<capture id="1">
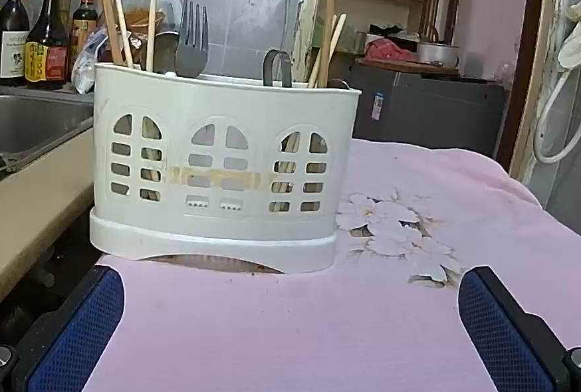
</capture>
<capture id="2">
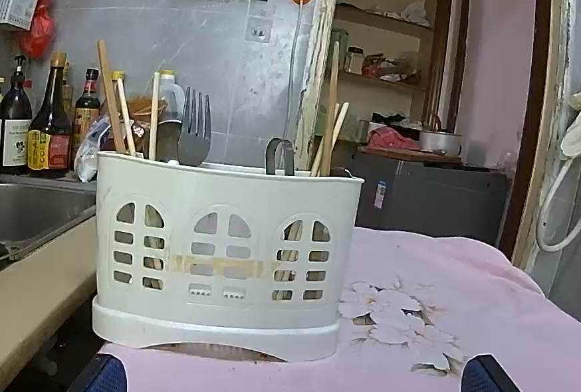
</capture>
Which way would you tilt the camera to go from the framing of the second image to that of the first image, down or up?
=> Down.
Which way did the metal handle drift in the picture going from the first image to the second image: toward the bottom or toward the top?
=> Toward the bottom.
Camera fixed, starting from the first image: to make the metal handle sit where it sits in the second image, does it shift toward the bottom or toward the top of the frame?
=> Toward the bottom.
